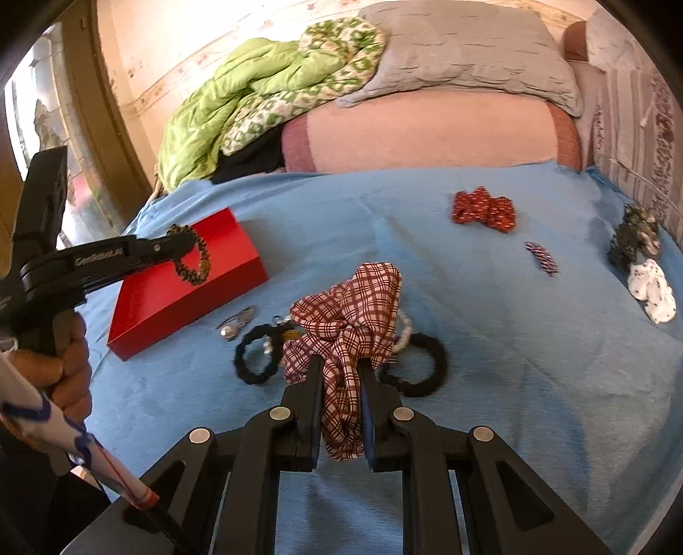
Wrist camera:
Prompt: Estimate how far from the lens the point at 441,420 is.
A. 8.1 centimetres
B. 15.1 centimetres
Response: B.

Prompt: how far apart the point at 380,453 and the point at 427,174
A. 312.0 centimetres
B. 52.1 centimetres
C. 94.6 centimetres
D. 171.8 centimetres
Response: B.

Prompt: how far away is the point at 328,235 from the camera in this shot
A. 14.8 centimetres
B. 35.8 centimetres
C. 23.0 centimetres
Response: B.

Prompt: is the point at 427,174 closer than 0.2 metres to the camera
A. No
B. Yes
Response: A.

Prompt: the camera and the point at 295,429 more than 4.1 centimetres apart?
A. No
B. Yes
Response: B.

